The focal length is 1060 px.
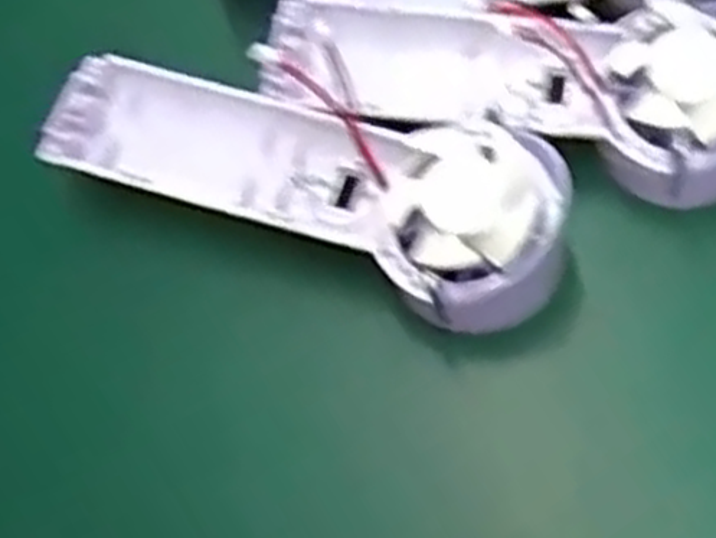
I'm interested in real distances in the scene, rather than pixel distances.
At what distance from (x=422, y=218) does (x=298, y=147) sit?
0.206 feet

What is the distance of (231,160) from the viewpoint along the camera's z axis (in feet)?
1.24

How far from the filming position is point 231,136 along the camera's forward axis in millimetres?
380

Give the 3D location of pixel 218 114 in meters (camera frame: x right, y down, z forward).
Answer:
(-0.045, -0.053, 0.385)

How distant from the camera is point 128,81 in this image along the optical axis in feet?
1.28

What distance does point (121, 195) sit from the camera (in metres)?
0.39

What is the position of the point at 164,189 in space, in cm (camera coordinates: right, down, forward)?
(-6.1, -2.6, 37.8)

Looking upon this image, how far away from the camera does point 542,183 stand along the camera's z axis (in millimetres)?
335

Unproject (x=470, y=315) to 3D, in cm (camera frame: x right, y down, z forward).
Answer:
(3.7, 1.5, 35.1)

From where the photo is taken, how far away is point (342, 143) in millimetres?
374

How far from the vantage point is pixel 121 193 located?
0.39 meters

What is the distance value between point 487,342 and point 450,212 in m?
0.07

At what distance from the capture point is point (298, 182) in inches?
14.59

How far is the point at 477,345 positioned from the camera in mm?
392
